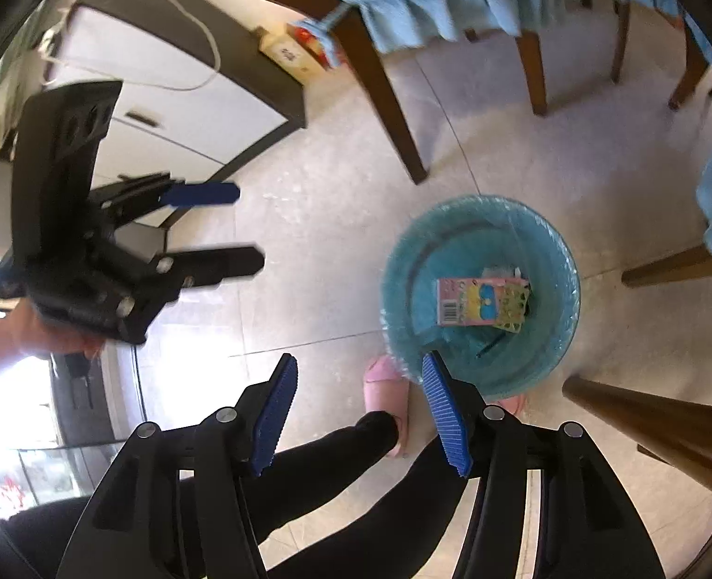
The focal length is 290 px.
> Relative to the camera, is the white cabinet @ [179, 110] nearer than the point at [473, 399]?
Nope
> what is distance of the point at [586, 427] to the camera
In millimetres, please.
Approximately 401 mm
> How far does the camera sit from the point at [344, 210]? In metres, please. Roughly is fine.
Approximately 0.74 m
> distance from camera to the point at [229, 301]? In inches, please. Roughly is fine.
Approximately 37 in
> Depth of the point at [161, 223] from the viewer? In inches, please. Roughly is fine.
Approximately 48 in
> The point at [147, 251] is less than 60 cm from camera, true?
Nope
